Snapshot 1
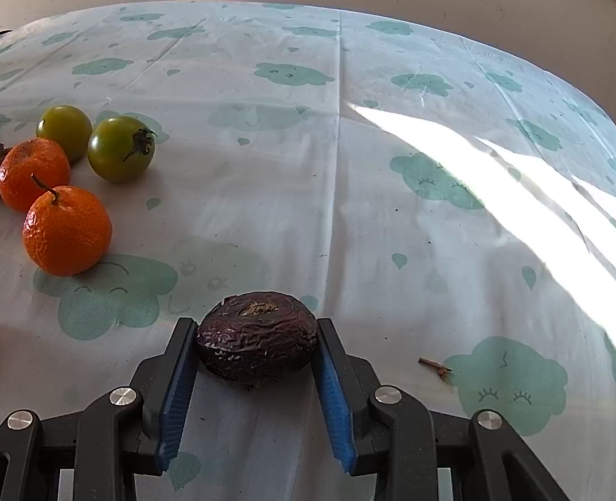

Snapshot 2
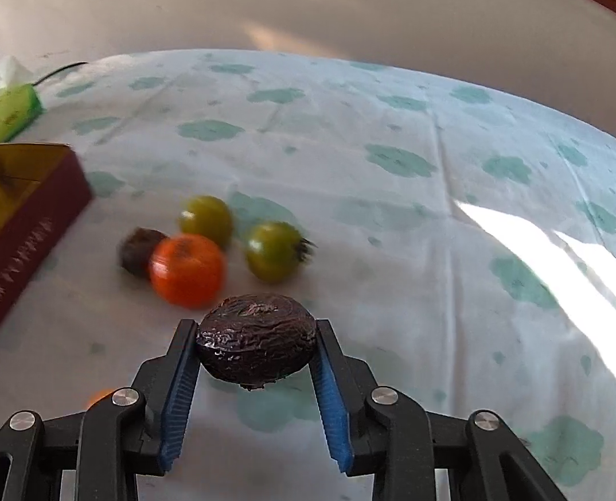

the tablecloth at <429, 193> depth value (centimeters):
27.6
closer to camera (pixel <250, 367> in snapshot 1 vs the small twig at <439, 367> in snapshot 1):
pixel <250, 367> in snapshot 1
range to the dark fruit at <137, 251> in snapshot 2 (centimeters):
19.8
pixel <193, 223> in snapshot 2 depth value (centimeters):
20.6
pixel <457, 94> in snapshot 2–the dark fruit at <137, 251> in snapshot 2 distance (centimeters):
44.1
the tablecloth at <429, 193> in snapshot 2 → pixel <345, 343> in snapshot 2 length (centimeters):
15.1
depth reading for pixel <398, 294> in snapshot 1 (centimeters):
14.7
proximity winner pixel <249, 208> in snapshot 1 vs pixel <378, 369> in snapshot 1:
pixel <378, 369> in snapshot 1
